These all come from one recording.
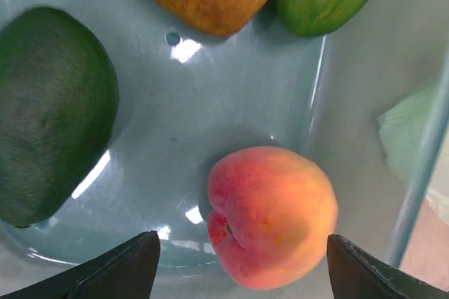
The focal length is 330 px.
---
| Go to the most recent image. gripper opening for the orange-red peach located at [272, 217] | 75 millimeters |
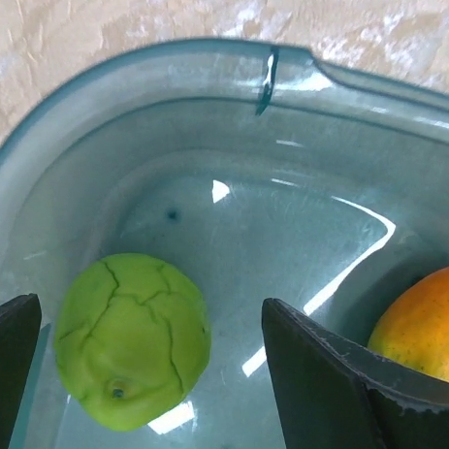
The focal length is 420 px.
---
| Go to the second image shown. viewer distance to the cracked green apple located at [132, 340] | 149 millimeters |
